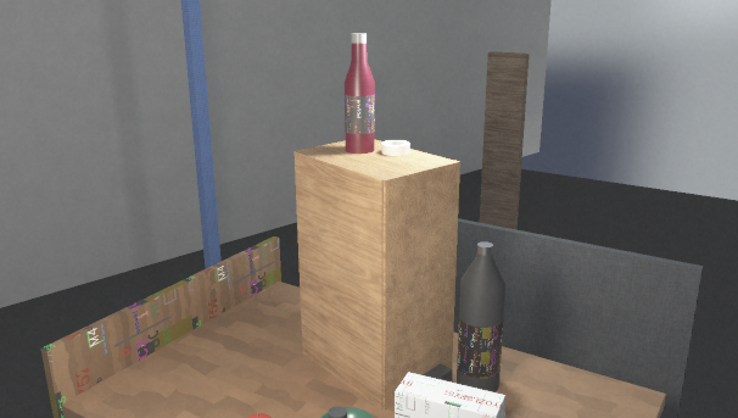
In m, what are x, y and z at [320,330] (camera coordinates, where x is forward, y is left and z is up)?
(1.458, 0.103, -0.260)

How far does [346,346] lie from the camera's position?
1394 mm

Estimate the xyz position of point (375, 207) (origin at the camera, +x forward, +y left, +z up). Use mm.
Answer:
(1222, -12, 2)

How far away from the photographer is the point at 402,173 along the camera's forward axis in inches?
48.49

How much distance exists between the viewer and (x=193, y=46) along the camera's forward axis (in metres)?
2.585

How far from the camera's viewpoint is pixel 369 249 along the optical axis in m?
1.262

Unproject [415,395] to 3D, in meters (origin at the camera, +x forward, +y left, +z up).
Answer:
(1.047, -0.071, -0.285)

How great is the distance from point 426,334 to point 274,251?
0.636 metres

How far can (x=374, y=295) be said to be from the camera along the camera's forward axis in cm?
128.2

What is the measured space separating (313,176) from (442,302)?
362 mm

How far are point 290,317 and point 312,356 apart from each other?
21.5 cm

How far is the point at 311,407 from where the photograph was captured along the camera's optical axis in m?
1.351

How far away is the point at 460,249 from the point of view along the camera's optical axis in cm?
179.1

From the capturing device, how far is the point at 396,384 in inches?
53.01

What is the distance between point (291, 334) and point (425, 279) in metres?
0.449

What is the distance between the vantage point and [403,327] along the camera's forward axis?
131.8 cm
